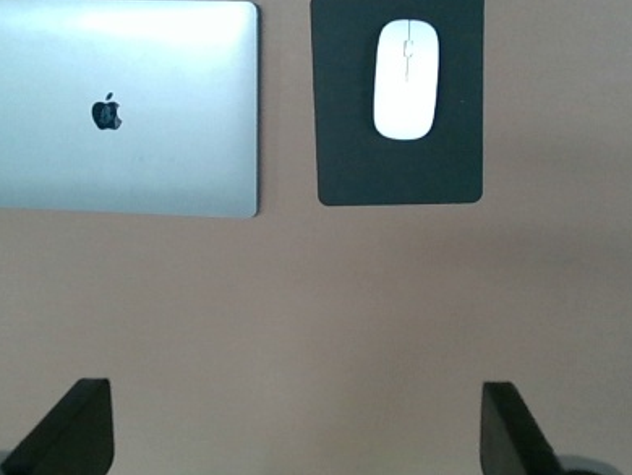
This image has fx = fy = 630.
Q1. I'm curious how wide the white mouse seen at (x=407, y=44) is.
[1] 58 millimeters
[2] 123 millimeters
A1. [1]

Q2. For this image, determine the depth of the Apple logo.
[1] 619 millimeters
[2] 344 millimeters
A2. [1]

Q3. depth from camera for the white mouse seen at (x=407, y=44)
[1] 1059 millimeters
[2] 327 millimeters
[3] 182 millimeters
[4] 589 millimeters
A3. [4]

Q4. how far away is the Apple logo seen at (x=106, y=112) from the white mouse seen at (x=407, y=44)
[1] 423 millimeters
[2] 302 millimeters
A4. [2]

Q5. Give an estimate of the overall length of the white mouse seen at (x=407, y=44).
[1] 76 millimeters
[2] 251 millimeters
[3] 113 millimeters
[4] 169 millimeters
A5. [3]

